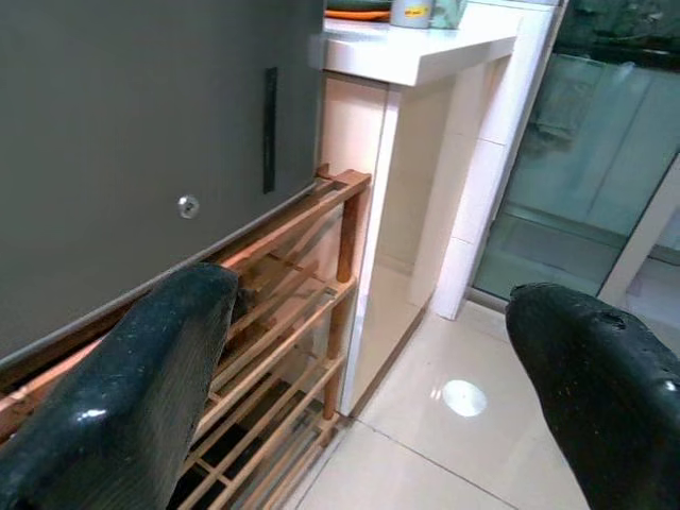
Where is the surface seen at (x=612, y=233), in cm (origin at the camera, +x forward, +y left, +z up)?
(118.8, -75.9, 5.1)

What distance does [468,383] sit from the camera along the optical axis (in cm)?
101.3

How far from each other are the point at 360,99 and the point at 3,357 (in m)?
0.46

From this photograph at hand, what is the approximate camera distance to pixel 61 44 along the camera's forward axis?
0.742 ft

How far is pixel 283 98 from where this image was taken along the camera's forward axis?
407 millimetres

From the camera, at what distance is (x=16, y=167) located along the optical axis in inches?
8.93

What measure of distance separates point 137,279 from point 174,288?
0.27 metres

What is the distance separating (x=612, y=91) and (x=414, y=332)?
0.77 m

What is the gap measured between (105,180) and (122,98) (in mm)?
52

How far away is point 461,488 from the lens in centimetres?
83.6

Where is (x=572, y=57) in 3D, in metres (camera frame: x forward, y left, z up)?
(1.042, -0.568, 0.474)

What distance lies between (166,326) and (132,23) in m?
0.26

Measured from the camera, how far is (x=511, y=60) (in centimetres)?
93.3

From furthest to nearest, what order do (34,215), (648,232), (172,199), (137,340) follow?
(648,232), (172,199), (34,215), (137,340)

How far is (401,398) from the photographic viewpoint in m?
0.97

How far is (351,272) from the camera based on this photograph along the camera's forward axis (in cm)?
69.6

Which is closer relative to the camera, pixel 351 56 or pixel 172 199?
pixel 172 199

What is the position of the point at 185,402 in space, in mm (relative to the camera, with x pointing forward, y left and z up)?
(74, 27, -26)

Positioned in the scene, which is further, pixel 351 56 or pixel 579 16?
pixel 579 16

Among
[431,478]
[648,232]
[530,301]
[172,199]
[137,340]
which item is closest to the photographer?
[137,340]

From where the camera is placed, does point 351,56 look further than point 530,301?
Yes

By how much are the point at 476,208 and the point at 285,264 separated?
25.88 inches

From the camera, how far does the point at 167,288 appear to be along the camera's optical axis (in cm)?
7.9
